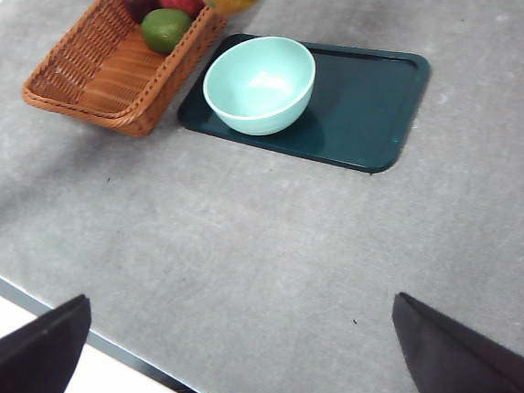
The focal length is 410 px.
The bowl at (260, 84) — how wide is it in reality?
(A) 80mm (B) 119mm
B
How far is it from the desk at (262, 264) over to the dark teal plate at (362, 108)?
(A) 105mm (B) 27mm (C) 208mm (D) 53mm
C
